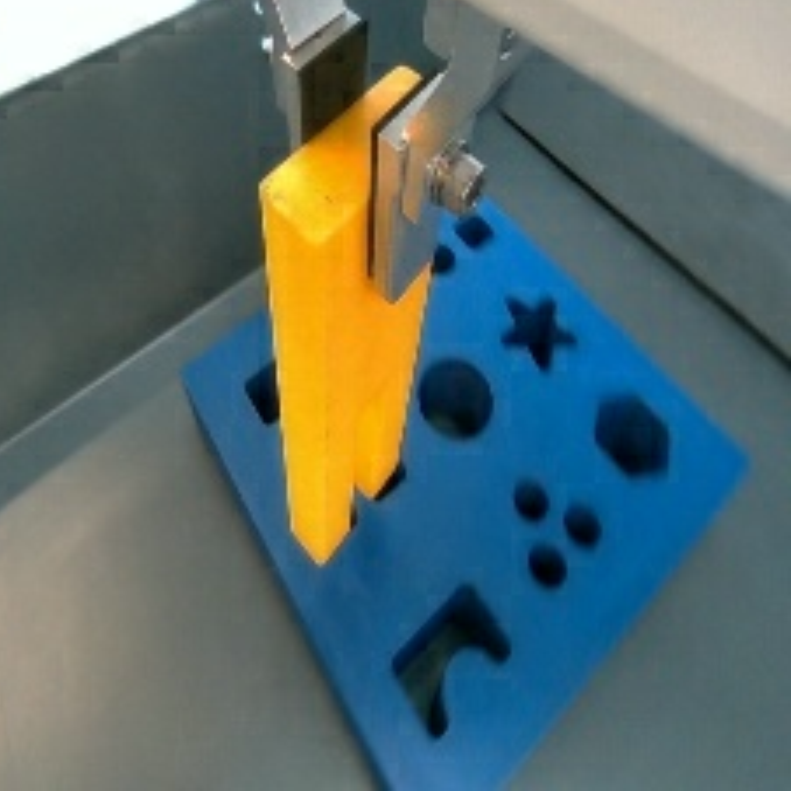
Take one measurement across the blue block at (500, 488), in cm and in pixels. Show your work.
Real size ≈ 23.5 cm
Opposite edges: (291, 593), (685, 396)
Size in the image = √((685 − 291)² + (593 − 396)²) = 441 px
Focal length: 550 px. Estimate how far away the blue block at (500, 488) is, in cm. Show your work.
Distance = focal length × real size / size in the image = 550 × 23.5 / 441 = 29.3 cm
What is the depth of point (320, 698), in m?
0.288
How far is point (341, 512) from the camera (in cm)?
22.6
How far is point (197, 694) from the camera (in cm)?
29.1
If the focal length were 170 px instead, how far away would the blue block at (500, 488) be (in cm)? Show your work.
Distance = focal length × real size / size in the image = 170 × 23.5 / 441 = 9.1 cm
